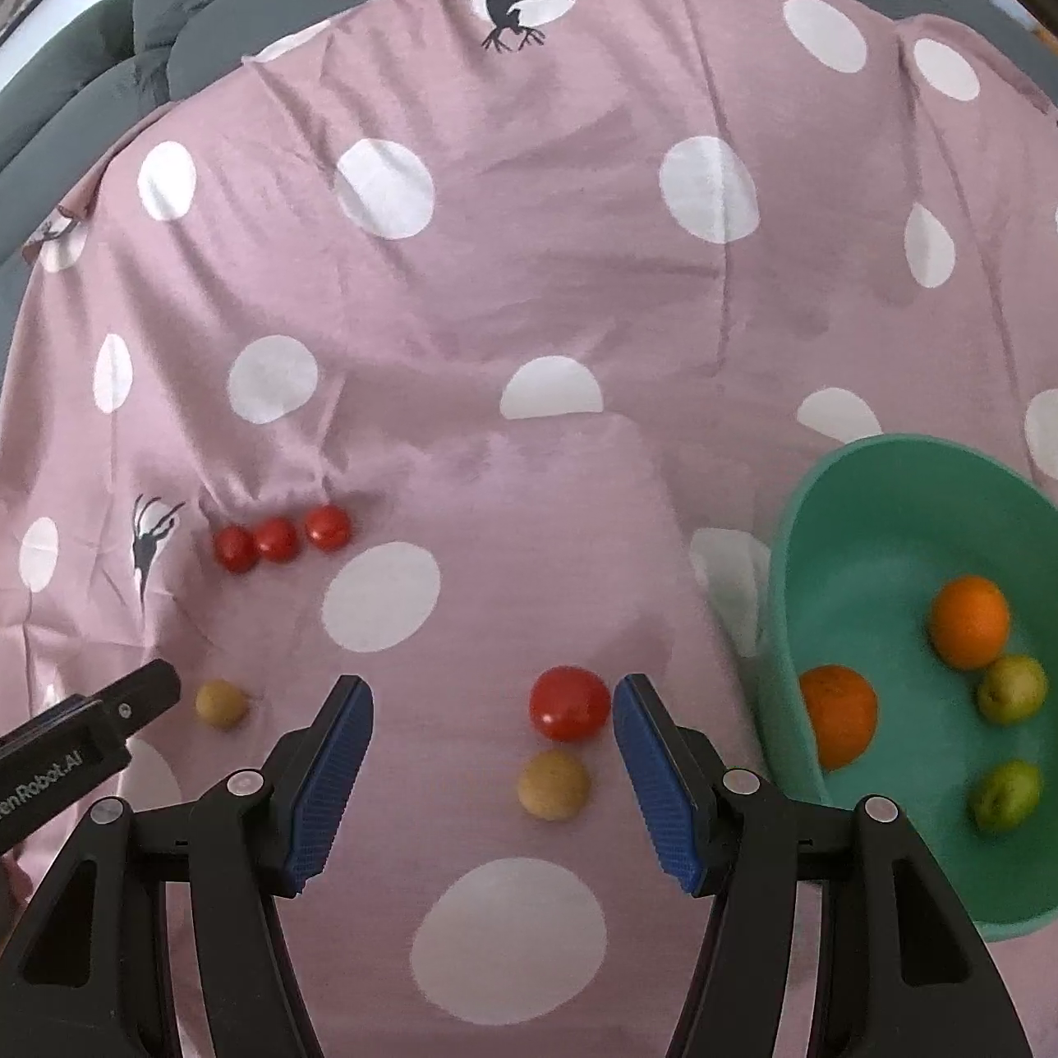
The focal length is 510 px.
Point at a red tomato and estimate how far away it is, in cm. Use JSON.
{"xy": [570, 700], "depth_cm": 18.2}
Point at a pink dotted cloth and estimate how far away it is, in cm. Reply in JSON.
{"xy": [556, 306], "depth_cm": 29.2}
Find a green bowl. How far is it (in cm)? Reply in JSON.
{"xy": [890, 518], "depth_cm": 18.6}
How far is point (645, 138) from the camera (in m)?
0.208
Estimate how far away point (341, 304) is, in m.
0.302
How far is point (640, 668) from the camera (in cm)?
20.2
